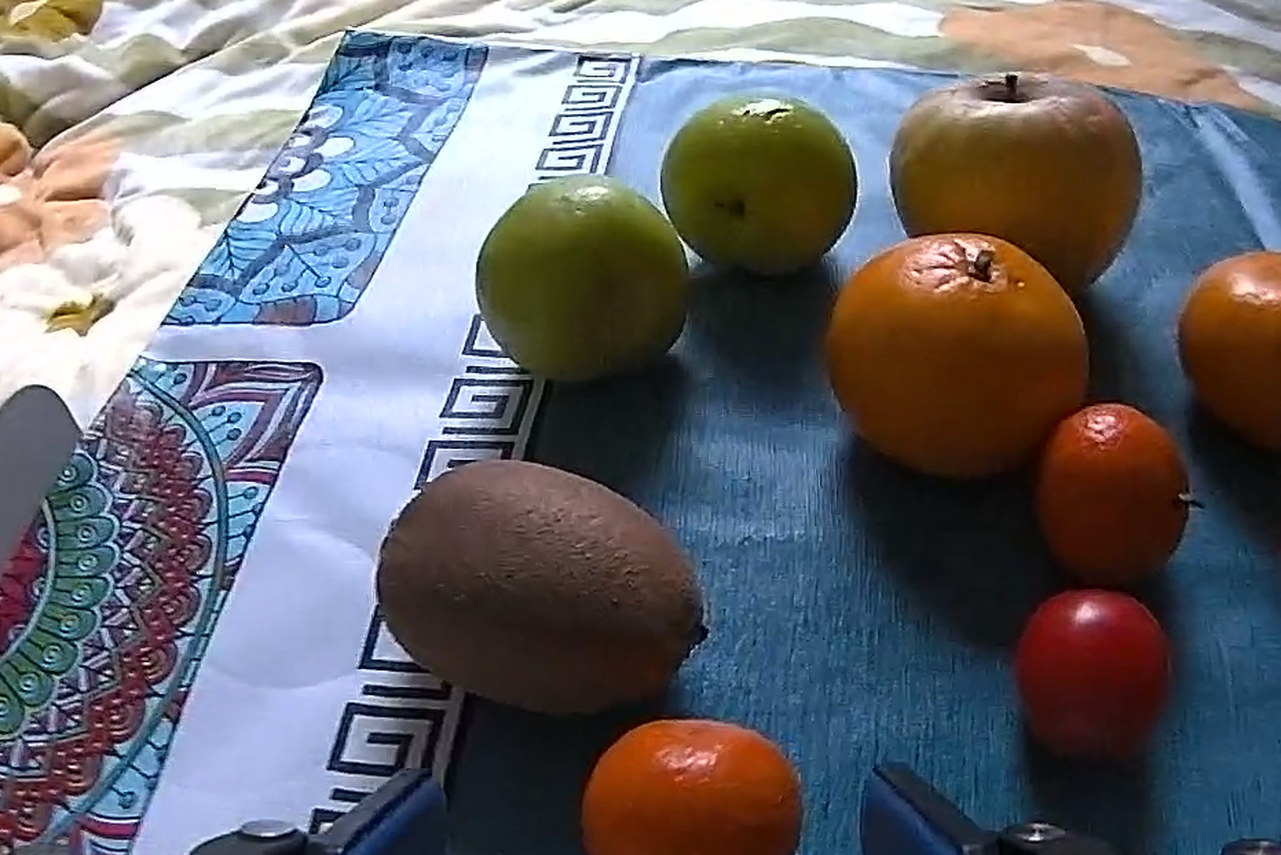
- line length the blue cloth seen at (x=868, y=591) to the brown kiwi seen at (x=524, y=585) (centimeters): 8
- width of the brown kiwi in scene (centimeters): 6
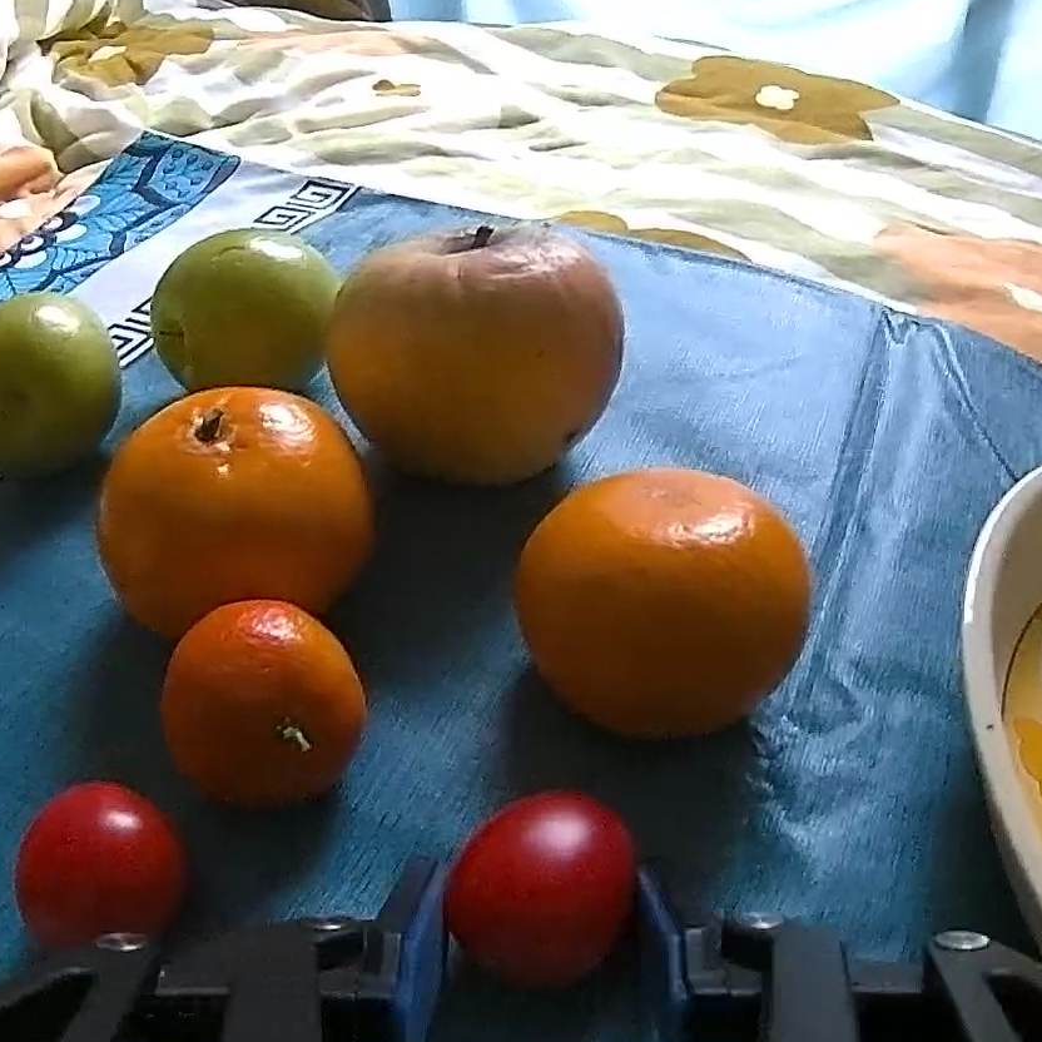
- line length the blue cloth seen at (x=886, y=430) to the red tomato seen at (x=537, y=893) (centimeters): 20
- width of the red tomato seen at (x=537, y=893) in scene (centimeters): 3
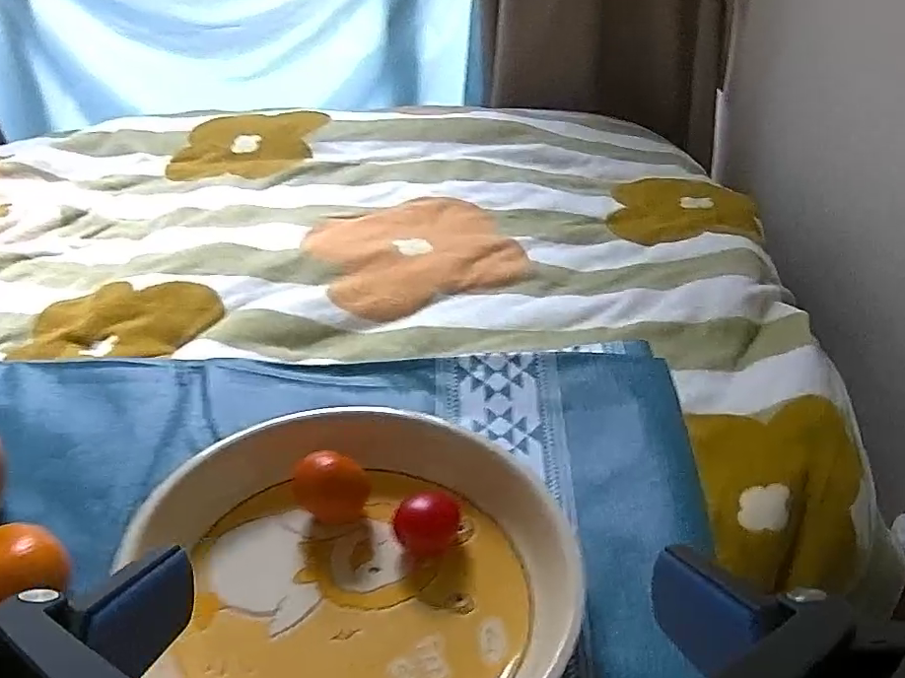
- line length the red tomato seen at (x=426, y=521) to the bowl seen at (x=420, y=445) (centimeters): 5
